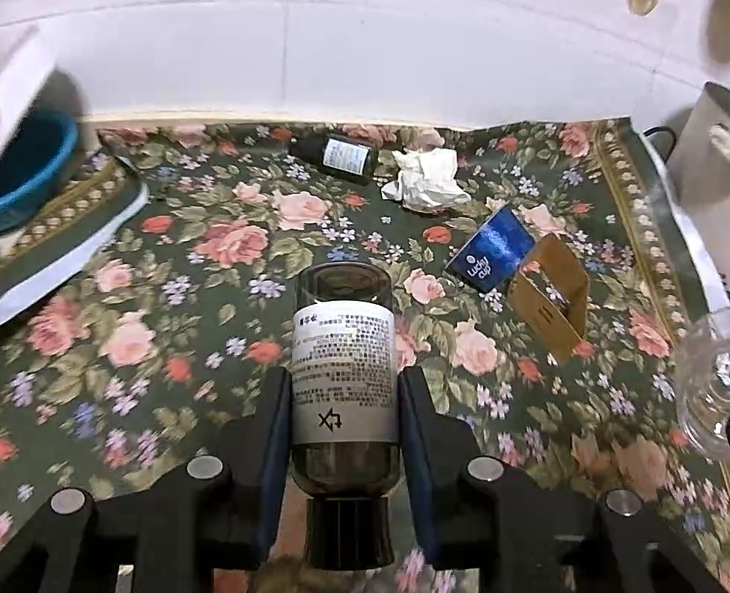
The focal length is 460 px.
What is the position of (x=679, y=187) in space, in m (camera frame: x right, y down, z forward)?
(0.346, -0.112, 0.405)

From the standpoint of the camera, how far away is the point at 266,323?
1.091 feet

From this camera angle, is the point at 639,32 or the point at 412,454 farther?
the point at 639,32

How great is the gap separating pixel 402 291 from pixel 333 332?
269mm

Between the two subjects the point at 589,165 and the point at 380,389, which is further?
the point at 589,165

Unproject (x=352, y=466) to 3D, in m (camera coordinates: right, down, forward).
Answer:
(-0.003, 0.038, 0.098)

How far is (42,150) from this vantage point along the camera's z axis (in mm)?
372

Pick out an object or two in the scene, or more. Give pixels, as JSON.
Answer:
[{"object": "dark glass bottle", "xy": [344, 376]}]

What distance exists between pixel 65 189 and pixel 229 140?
182 mm

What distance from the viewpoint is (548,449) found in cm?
29.4

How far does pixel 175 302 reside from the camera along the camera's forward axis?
33.1cm

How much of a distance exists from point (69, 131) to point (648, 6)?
64.0 cm

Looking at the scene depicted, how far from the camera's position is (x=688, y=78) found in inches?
16.87

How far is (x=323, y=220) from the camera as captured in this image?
0.41m

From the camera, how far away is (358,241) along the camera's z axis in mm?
402

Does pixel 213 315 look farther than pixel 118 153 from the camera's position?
No

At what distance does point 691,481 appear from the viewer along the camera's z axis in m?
0.28

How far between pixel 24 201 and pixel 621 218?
23.03 inches
